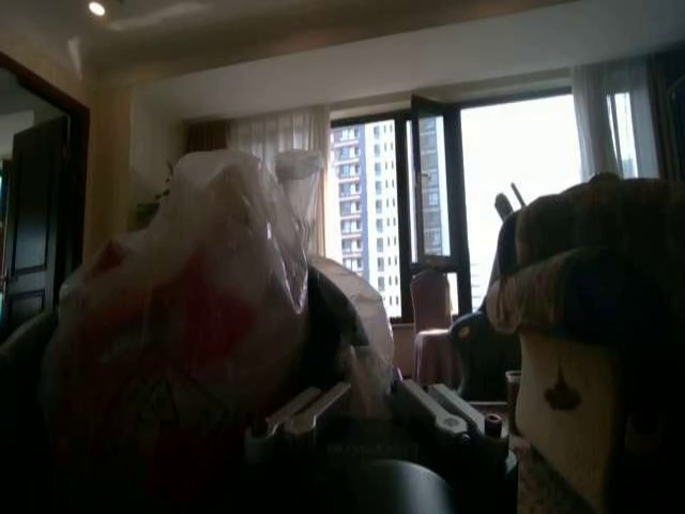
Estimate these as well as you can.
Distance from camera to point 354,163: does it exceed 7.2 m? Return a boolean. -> False
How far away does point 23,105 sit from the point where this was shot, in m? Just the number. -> 3.021
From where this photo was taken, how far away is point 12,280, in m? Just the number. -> 3.197
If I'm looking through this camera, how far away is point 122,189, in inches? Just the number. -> 123.0
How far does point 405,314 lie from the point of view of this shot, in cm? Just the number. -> 374.8
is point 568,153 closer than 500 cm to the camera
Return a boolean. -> True
